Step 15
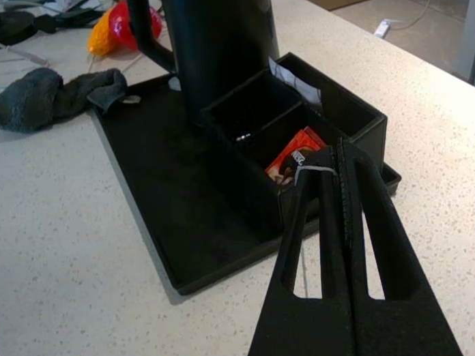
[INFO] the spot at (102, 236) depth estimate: 46.1 centimetres.
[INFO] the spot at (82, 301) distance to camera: 40.4 centimetres.
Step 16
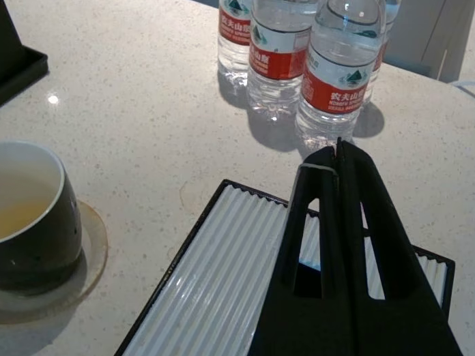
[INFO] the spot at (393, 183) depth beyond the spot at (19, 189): 7.2 centimetres.
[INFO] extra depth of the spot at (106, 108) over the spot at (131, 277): 12.2 centimetres.
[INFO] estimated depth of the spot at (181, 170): 44.4 centimetres.
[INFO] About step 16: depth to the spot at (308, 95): 40.9 centimetres.
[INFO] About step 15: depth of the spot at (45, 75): 62.5 centimetres.
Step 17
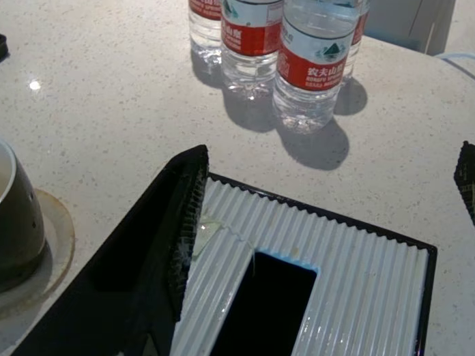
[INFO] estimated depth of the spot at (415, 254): 19.4 centimetres.
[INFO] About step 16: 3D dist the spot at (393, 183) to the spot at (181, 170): 21.3 centimetres.
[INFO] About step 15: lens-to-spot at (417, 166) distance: 45.1 centimetres.
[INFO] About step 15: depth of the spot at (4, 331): 39.7 centimetres.
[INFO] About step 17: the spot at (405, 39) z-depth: 161.4 centimetres.
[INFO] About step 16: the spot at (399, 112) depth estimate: 49.6 centimetres.
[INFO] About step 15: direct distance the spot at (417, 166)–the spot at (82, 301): 35.0 centimetres.
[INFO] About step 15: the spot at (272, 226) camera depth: 40.6 centimetres.
